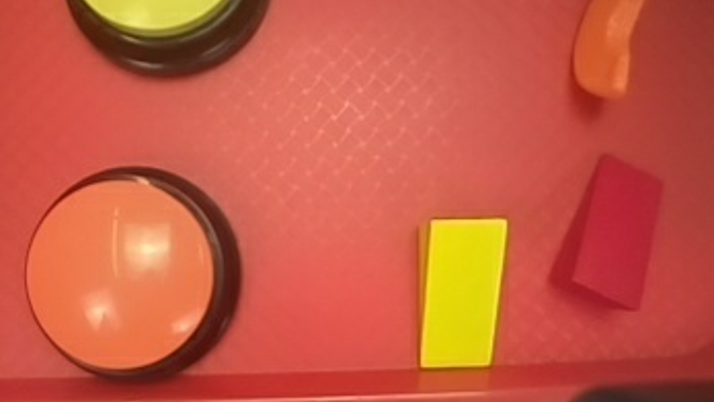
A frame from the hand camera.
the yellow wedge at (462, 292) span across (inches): 1.3
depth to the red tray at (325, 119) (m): 0.294
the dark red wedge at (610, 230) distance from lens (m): 0.284
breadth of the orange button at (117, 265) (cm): 6.8
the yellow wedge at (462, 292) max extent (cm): 6.2
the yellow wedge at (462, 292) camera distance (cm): 27.9
